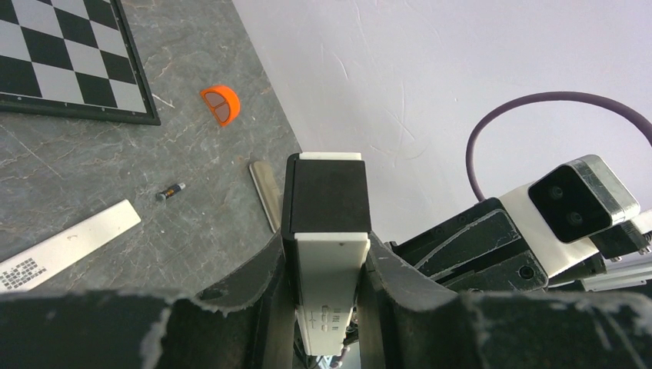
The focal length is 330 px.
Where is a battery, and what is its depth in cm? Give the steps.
Position in the image: (175, 188)
Edge pixels: (157, 199), (184, 184)
Size in the image = √((184 − 157)² + (199 − 184)²) = 31 px
Physical size ≈ 4.0 cm
Distance from the camera = focal length × physical size / size in the image = 330 × 4.0 / 31 = 42.6 cm
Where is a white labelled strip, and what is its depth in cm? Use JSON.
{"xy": [30, 268], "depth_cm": 26.1}
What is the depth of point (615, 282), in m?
0.743
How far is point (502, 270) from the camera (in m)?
0.196
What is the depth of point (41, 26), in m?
0.317
